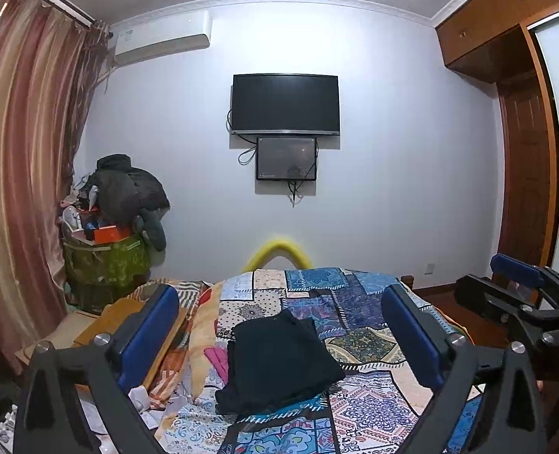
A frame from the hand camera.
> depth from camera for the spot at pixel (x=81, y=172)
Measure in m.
1.47m, roughly.
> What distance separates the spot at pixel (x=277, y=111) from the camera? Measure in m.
That's 1.50m.
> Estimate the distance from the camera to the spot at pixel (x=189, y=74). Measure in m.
Around 1.48m.
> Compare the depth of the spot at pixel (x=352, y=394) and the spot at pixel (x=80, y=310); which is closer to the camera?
Going with the spot at pixel (x=352, y=394).
